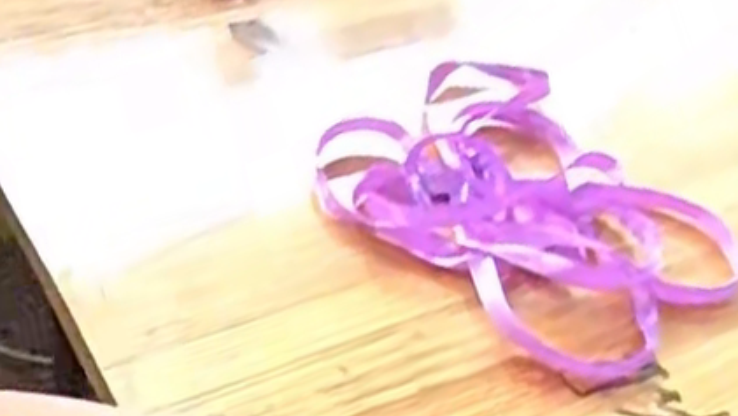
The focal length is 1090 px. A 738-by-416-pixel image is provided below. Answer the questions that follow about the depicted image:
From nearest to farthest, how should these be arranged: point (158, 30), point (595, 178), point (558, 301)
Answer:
point (558, 301), point (595, 178), point (158, 30)

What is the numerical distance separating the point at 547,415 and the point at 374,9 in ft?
0.966

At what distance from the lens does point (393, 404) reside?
0.398 m

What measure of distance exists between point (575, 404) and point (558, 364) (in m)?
0.020

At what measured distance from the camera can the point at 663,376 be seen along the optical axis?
426 millimetres

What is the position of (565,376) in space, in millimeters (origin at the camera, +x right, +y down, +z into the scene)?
(75, 64, 421)

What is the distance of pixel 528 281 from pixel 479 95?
0.141m

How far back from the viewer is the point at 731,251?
487 millimetres

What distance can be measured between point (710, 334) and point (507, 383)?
92 mm

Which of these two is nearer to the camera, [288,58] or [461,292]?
[461,292]

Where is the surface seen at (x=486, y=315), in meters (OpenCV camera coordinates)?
(0.047, 0.043, 0.440)

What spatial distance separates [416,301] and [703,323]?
4.58 inches

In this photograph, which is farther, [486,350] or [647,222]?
[647,222]

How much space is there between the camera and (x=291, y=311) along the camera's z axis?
0.430 metres

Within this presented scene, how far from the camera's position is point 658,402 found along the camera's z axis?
1.360ft

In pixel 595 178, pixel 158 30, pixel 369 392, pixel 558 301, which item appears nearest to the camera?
pixel 369 392

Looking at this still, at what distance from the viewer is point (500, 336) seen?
1.415ft

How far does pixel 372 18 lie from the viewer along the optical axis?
618mm

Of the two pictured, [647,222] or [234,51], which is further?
[234,51]

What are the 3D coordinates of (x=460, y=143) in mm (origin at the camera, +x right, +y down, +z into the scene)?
(42, -30, 513)

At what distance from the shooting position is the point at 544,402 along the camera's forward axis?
41.0 centimetres

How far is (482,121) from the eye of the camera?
0.529 m

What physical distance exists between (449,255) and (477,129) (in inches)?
3.56
